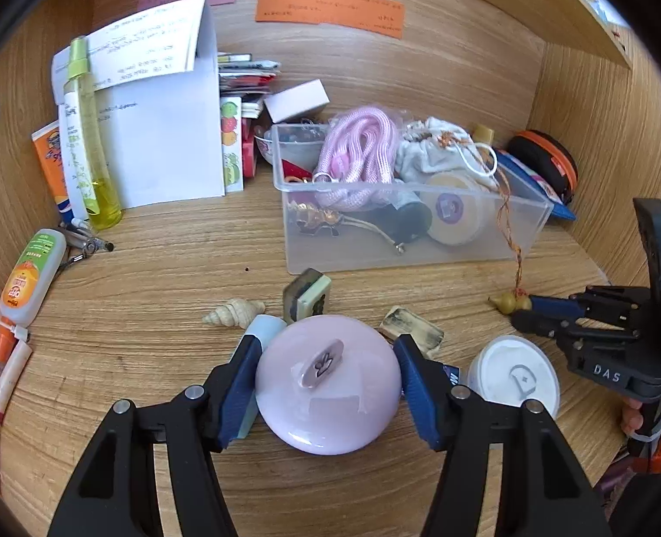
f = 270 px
Operator: The table @ <155, 269> further away than the stamp blocks @ <306, 295>?
[A] Yes [B] No
Robot: [A]
Operator: which one is more distant the white round lid @ <513, 375> or the round pink compact @ <328, 384>
[A] the white round lid [B] the round pink compact
Robot: [A]
Operator: the depth at the seashell @ <233, 314>?
[A] 246 millimetres [B] 150 millimetres [C] 667 millimetres [D] 405 millimetres
Robot: [B]
Operator: From this vantage point, how far off is the spot at <430, 239>?
[A] 327 millimetres [B] 198 millimetres
Robot: [B]
Operator: Give me the depth of the spot at <221, 171>.
[A] 258 millimetres [B] 362 millimetres [C] 184 millimetres
Robot: [A]
